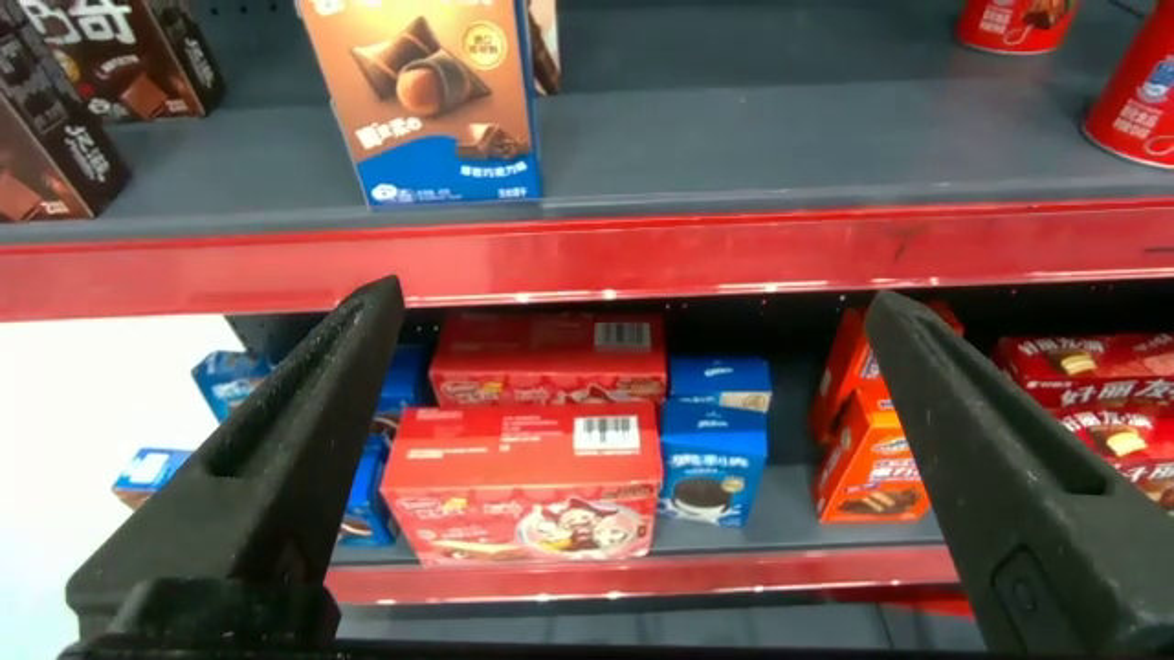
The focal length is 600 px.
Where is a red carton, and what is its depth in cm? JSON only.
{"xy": [1097, 367], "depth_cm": 59.7}
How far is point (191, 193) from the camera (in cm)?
33.9
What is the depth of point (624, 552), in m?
0.61
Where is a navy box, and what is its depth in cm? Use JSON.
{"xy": [710, 433], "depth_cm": 58.1}
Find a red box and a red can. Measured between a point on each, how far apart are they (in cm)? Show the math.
Red box: at (520, 483), depth ≈ 53.9 cm
Red can: at (1004, 26), depth ≈ 39.5 cm
Gap in the image plane ≈ 47.7 cm
Depth gap = 53.9 − 39.5 = 14.4 cm
Straight-line distance = √(gap in the image plane² + depth gap²) = √(47.7² + 14.4²) = 49.8 cm
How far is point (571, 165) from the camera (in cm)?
33.4
